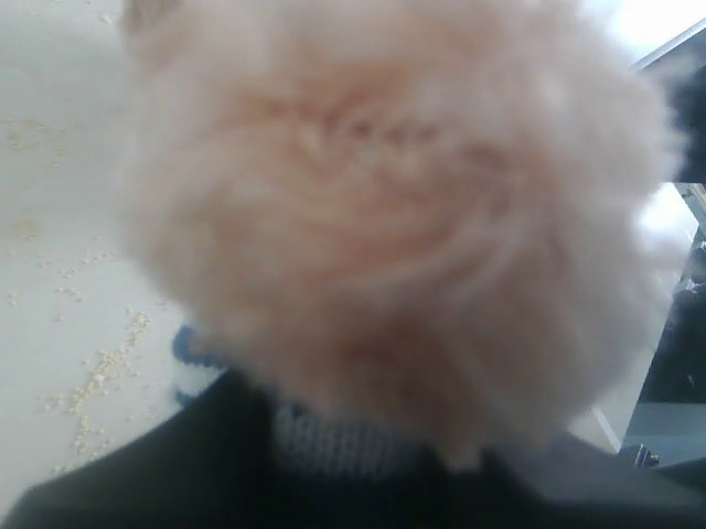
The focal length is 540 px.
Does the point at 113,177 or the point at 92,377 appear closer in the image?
the point at 92,377

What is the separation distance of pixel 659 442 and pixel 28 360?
630 mm

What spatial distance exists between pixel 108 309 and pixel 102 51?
0.552 feet

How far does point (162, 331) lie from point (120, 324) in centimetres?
2.0

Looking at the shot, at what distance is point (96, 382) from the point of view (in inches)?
9.16

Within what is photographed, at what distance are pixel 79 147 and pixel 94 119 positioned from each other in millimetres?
23

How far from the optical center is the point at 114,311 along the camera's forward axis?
9.99 inches

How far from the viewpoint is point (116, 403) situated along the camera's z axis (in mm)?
234

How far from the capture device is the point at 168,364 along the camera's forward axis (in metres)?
0.259

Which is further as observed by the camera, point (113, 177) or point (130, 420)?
point (113, 177)

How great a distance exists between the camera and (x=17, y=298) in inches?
8.97

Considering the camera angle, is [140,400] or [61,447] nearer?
[61,447]

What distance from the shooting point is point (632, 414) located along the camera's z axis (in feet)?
2.019

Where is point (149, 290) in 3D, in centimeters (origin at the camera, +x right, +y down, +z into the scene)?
(-10.0, 2.5, 27.1)

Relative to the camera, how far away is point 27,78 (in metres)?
0.283

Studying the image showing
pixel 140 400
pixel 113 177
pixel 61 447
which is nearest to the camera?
pixel 61 447

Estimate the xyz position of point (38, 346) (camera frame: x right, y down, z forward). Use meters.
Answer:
(-0.128, 0.044, 0.225)

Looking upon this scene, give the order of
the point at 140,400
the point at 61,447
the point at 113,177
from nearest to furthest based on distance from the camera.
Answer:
the point at 61,447
the point at 140,400
the point at 113,177

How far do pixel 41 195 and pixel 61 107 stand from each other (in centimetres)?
5.9

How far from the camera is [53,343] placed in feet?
0.752

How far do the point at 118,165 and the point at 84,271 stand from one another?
0.069m

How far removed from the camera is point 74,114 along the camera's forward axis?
0.960 feet

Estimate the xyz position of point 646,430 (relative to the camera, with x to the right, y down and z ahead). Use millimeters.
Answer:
(327, 210, 605)
